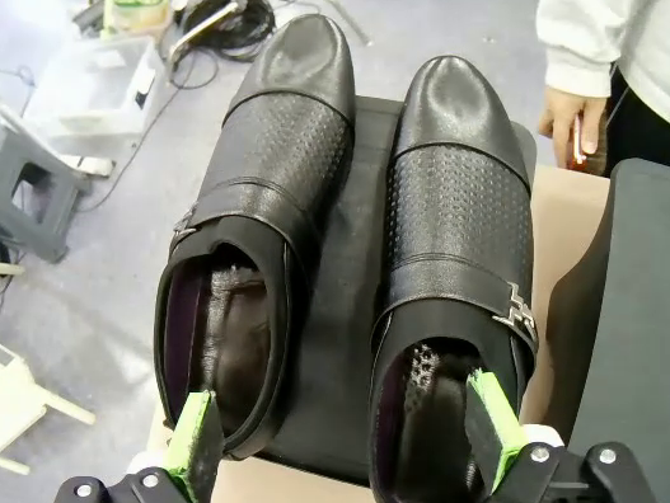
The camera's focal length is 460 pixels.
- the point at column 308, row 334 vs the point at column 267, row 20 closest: the point at column 308, row 334
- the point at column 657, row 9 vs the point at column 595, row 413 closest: the point at column 595, row 413
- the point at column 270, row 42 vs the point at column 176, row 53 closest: the point at column 270, row 42
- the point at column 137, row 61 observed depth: 1.517 m
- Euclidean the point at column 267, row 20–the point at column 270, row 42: 1.510 m
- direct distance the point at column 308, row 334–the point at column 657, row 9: 0.451 m
